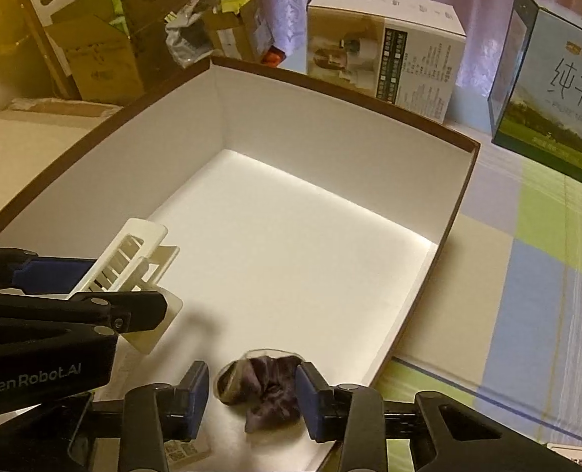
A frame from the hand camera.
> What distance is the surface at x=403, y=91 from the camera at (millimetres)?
~419 millimetres
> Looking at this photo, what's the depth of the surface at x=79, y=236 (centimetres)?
~26.6 centimetres
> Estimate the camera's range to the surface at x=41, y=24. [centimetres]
~82.9 centimetres
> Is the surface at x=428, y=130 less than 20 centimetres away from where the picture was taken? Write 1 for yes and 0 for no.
0
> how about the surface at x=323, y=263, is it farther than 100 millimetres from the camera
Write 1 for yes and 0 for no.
1
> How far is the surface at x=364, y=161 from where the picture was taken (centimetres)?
~30.8 centimetres
